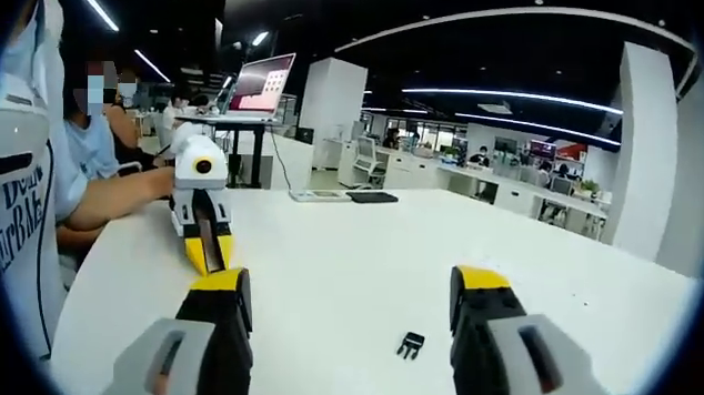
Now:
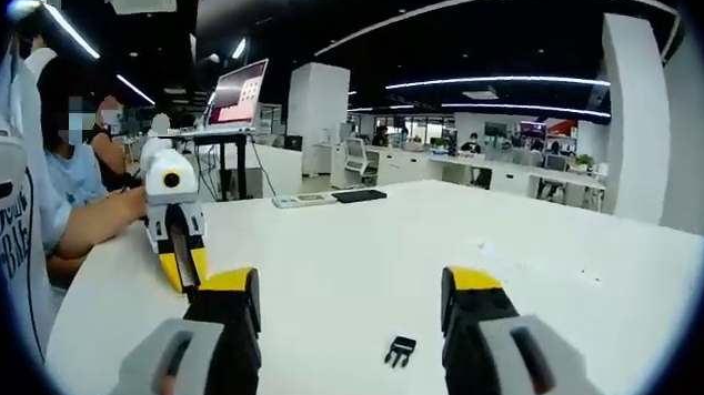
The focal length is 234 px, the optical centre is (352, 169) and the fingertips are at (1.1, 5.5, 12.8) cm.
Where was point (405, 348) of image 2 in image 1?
[415, 343]
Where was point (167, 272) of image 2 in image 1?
[191, 256]
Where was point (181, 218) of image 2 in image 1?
[208, 203]
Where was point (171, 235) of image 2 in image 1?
[198, 220]
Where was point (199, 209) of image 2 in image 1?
[225, 196]
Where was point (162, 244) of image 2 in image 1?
[188, 228]
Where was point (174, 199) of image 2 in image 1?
[203, 184]
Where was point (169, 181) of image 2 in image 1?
[201, 167]
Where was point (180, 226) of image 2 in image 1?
[205, 212]
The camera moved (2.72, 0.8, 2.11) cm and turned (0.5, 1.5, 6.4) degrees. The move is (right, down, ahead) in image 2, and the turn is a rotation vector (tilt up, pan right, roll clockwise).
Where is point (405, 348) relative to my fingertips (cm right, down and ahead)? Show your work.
Match in image 1: (415, 343)
Lens distortion: too large to triangulate
Depth by eye: about 14.1 cm
Right of the camera: about 4.2 cm
Down from the camera: about 14.2 cm
From the fingertips = (right, down, depth) - fingertips = (4.2, 14.2, 14.1) - (1.1, 5.5, 12.8) = (3.1, 8.7, 1.3) cm
Would the fingertips close on that exact spot? no
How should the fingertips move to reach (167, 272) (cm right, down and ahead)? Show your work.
Match in image 1: (191, 256)
Lens distortion: too large to triangulate
Depth by eye: about 17.9 cm
Right of the camera: about -20.6 cm
Down from the camera: about 11.5 cm
From the fingertips = (right, down, depth) - fingertips = (-20.6, 11.5, 17.9) - (1.1, 5.5, 12.8) = (-21.7, 6.0, 5.1) cm
Would the fingertips close on that exact spot? no
